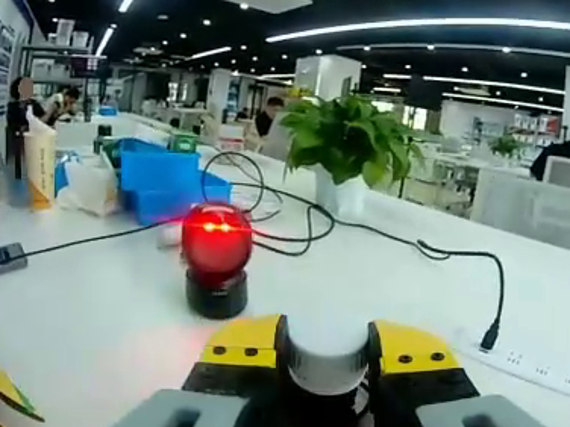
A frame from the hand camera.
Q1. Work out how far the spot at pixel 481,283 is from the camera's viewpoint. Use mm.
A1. 488 millimetres

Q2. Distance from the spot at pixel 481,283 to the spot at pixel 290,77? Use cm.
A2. 524.7 centimetres

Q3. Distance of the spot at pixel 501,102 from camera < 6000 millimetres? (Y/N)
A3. Y

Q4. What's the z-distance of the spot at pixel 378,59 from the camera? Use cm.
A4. 493.4 centimetres

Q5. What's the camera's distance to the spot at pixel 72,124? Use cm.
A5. 223.3 centimetres

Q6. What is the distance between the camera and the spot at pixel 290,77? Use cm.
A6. 512.6 centimetres

